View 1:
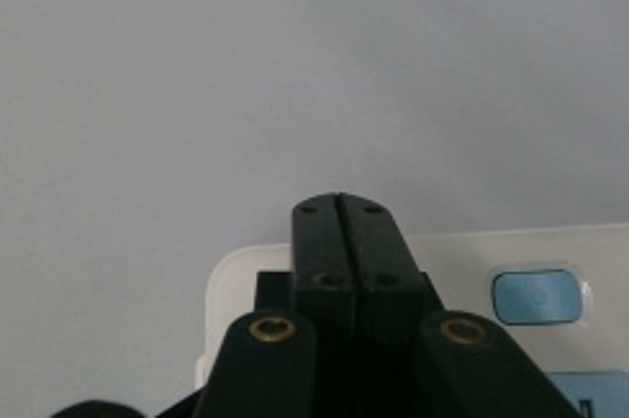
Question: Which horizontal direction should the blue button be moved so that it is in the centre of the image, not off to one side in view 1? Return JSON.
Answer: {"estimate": "left"}

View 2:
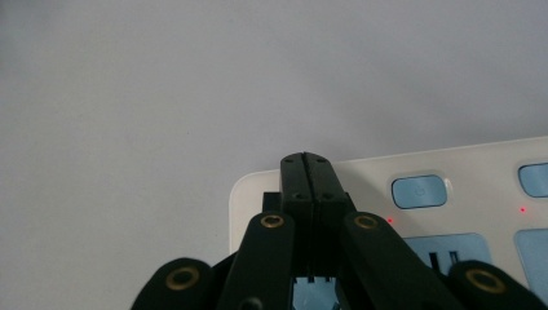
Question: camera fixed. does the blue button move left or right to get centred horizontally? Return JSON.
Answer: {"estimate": "left"}

